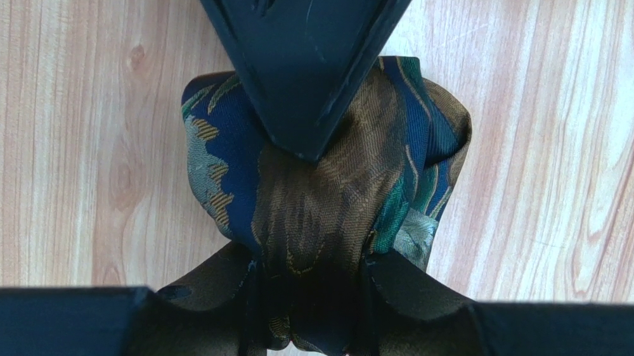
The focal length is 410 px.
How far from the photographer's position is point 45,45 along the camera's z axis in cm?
14.9

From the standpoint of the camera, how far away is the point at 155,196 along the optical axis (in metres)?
0.161

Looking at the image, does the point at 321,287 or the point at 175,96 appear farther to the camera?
the point at 175,96

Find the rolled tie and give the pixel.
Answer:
(336, 168)

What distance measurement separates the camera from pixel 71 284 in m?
0.167

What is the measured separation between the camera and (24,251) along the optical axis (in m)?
0.164

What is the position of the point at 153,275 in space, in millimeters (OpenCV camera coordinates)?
(-66, 39, 167)

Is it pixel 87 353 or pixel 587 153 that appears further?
pixel 587 153

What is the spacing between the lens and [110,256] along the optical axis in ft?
0.542

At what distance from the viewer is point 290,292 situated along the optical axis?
0.099 meters

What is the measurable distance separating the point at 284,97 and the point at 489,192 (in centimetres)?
10.8

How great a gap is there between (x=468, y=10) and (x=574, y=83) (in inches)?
1.97

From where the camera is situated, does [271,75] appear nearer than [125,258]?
Yes

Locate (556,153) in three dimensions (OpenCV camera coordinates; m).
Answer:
(0.094, -0.010, 0.160)

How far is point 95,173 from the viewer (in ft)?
0.519

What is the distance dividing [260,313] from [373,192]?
3.7cm

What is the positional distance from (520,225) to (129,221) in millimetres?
156

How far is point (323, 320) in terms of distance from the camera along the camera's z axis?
101 mm
